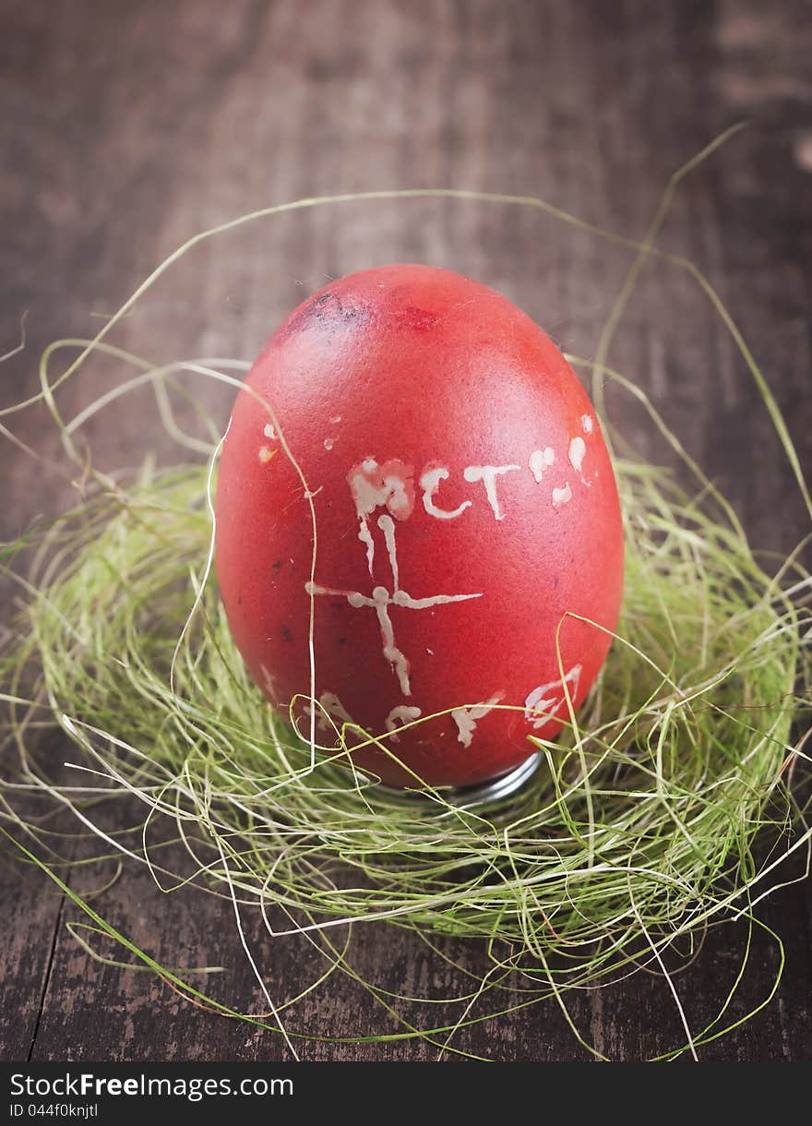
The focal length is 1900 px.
depth from camera for the spot at [608, 561]
A) 21.2 cm B) 13.3 cm
A) 21.2 cm
Need depth of the painted egg near [418, 527] from the camera.
A) 9.3 cm B) 19.9 cm
B) 19.9 cm
Distance, the painted egg near [418, 527] to the spot at [794, 854]?
A) 4.5 cm B) 6.4 cm C) 12.5 cm D) 8.9 cm
B) 6.4 cm
How far away from the viewer does the spot at [254, 554] sit?
A) 11.6 cm B) 36.9 cm C) 20.7 cm
C) 20.7 cm
The spot at [608, 561] is how far from the spot at [571, 528]?
0.9 cm
